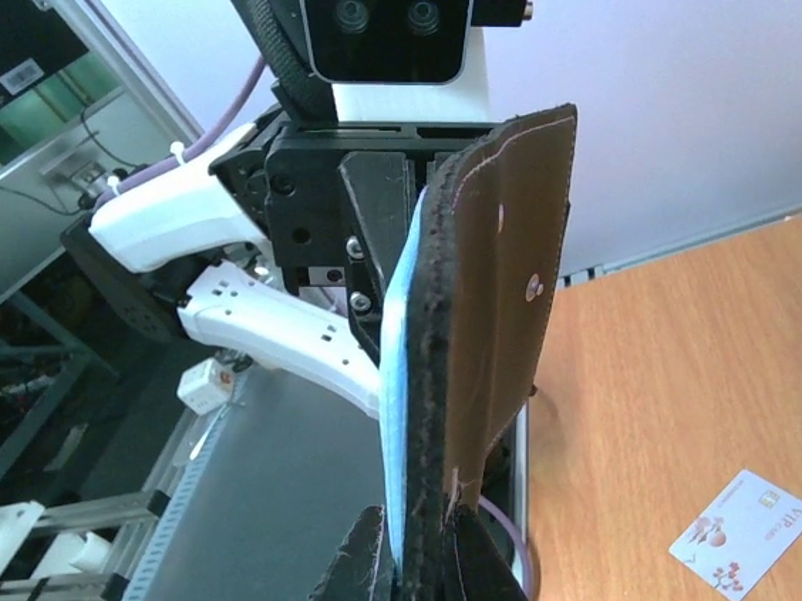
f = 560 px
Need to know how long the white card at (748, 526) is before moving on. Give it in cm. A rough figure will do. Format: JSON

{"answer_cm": 8}

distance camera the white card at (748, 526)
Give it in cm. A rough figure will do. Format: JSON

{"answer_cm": 38}

